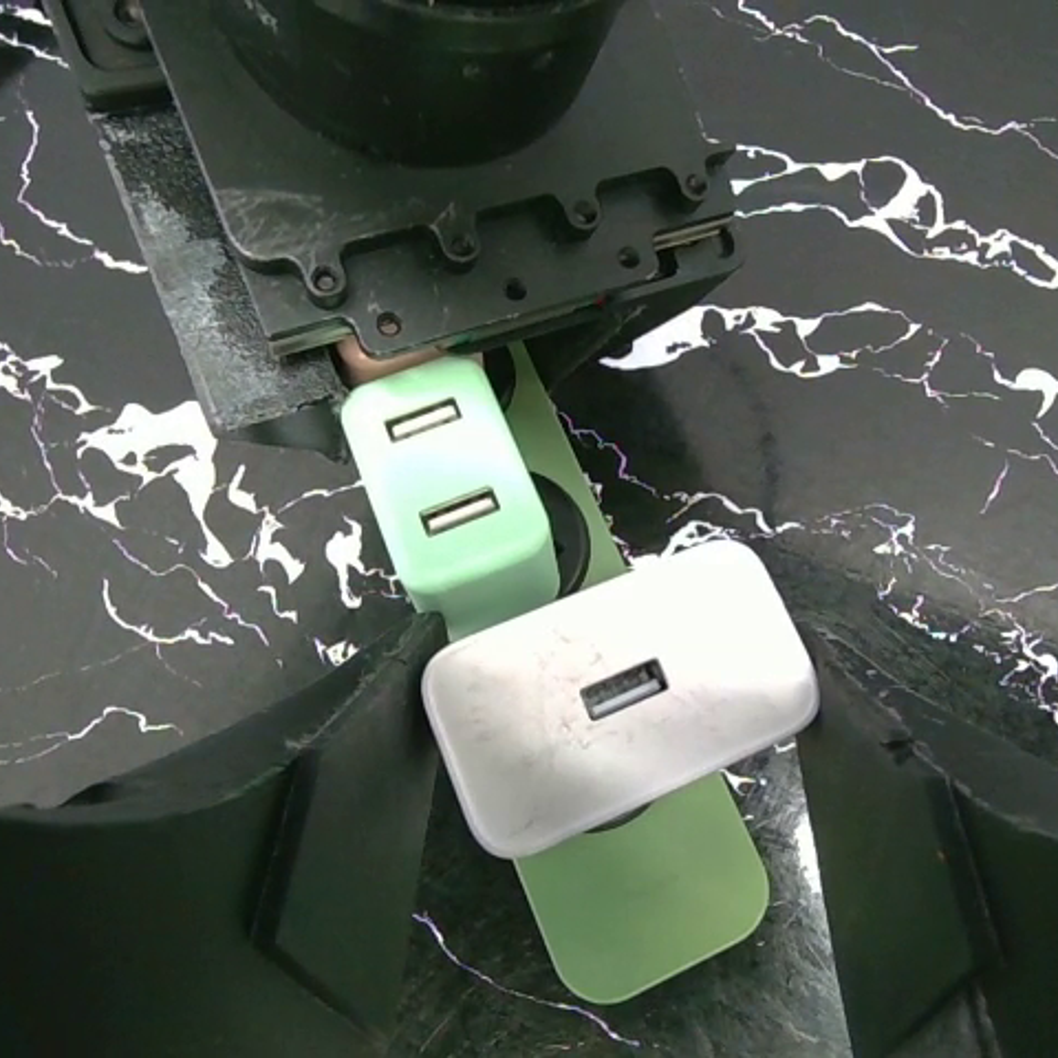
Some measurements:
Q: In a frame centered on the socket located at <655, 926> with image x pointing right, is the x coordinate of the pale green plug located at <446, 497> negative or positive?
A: negative
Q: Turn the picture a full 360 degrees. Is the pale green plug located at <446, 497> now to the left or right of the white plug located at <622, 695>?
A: left
